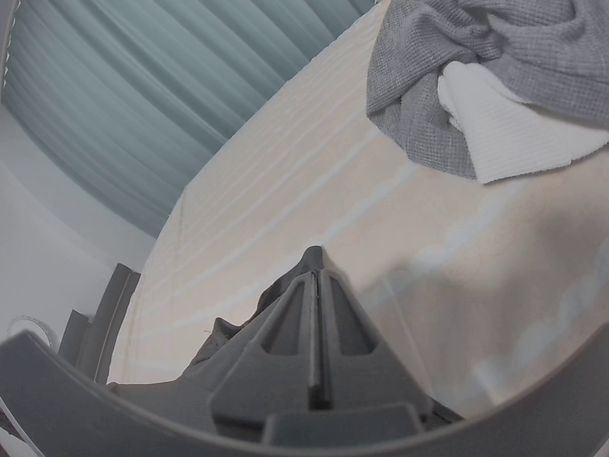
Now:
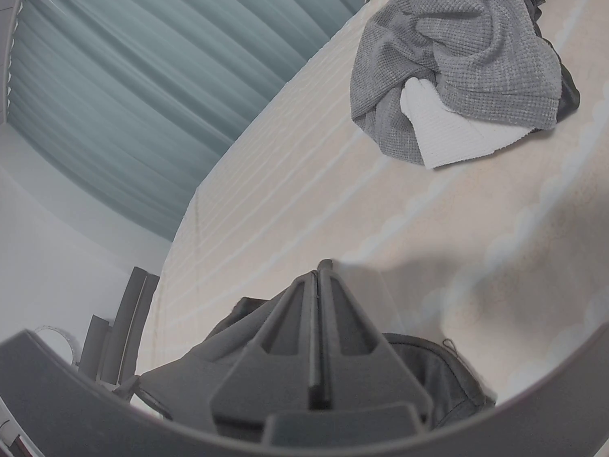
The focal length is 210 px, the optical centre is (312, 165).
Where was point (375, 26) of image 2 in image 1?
[404, 0]
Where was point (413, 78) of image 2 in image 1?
[455, 62]
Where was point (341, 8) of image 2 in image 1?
[349, 10]
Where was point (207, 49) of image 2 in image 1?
[208, 42]
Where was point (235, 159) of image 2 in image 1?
[227, 159]
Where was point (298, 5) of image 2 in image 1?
[305, 4]
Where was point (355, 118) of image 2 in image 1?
[371, 114]
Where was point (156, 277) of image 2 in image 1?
[138, 277]
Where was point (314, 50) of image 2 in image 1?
[319, 50]
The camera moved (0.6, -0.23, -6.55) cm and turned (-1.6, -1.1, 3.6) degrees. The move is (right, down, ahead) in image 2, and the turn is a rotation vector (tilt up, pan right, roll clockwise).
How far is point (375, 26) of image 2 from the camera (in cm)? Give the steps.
Same point in image 1: (404, 0)
Lens distortion: too large to triangulate
Depth by eye ~ 21.8 cm
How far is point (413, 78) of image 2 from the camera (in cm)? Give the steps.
Same point in image 1: (455, 62)
Lens distortion: too large to triangulate
Depth by eye ~ 19.5 cm
